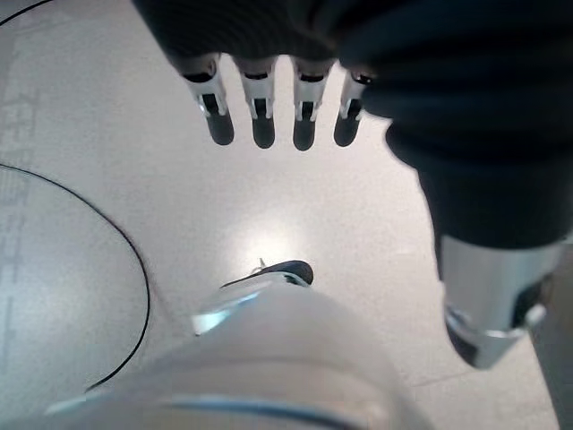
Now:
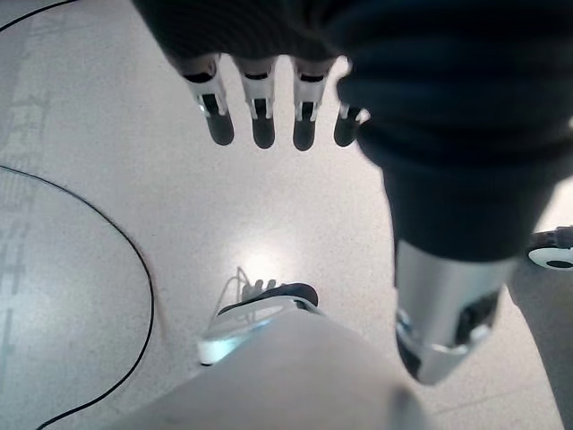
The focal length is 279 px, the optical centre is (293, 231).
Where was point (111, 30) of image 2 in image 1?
[95, 25]
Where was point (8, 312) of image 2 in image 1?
[9, 300]
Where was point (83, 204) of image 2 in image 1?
[74, 196]
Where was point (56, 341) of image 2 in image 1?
[55, 325]
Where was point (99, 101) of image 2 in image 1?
[86, 96]
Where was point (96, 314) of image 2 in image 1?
[90, 299]
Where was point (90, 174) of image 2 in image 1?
[80, 167]
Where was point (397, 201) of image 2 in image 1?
on the gripper
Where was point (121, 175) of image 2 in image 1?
[109, 166]
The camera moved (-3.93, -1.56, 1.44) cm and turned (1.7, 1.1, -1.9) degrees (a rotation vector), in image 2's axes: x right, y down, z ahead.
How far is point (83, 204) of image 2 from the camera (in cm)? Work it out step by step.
Same point in image 1: (74, 196)
Lens distortion: small
Corrected for the turn = (74, 196) rotated by (-1.7, -1.1, 1.9) degrees = (67, 197)
Parallax in x = 67 - 83 = -16 px
Pixels from centre = 67 - 293 = -226 px
Depth = (focal length * move right - pixels from centre * move ahead) / parallax = (279 * (-3.93) - (-226) * 1.44) / (-16) = (-1096.47 - (-325.44)) / (-16) = -771.03 / (-16) = 48.2 cm
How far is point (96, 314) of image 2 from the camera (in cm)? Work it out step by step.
Same point in image 1: (90, 299)
Lens distortion: small
Corrected for the turn = (90, 299) rotated by (-1.7, -1.1, 1.9) degrees = (78, 302)
Parallax in x = 78 - 96 = -18 px
Pixels from centre = 78 - 293 = -215 px
Depth = (focal length * move right - pixels from centre * move ahead) / parallax = (279 * (-3.93) - (-215) * 1.44) / (-18) = (-1096.47 - (-309.6)) / (-18) = -786.87 / (-18) = 43.7 cm
